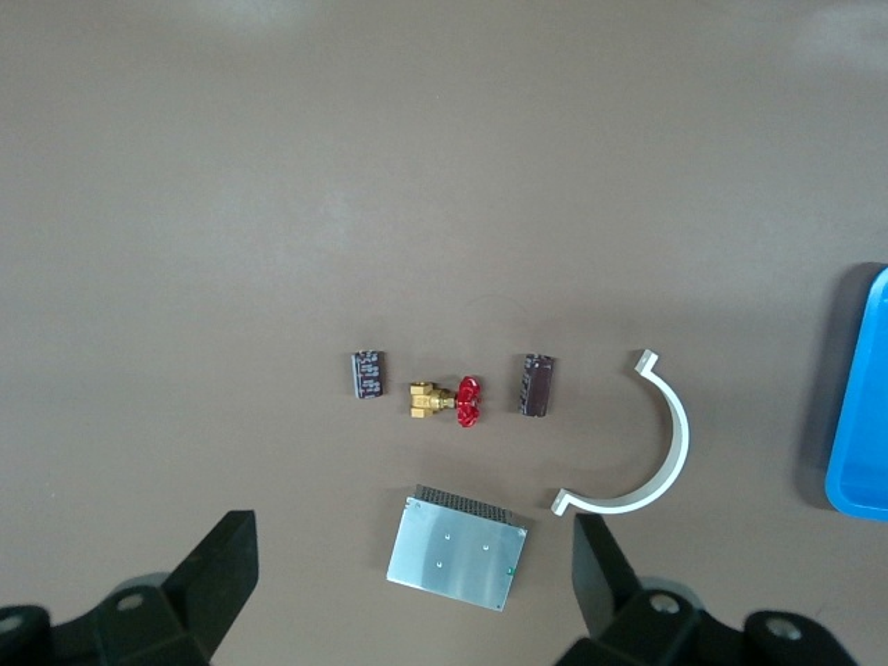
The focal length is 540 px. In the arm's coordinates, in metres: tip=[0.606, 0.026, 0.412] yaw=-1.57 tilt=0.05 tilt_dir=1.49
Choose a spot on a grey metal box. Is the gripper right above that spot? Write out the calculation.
Grey metal box: at (458, 544)
Where the gripper would land: (459, 364)
Gap right in the picture ≈ -0.002 m
Gap up in the picture ≈ -0.186 m
Picture right, in the arm's axes = (cos(yaw), sin(yaw)) = (cos(-1.57), sin(-1.57)) = (0.001, -1.000)
Picture up, in the arm's axes = (-sin(yaw), cos(yaw)) = (1.000, 0.001)
Move = gap right · picture right + gap up · picture up = -0.002 · (0.001, -1.000) + (-0.186) · (1.000, 0.001) = (-0.186, 0.002) m
New position = tip + move = (0.606, 0.026) + (-0.186, 0.002) = (0.420, 0.028) m
Distance to move = √((-0.186)² + 0.002²) = 0.186 m
Lined up (within 0.02 m)? 0.186 ≥ 0.02, so no
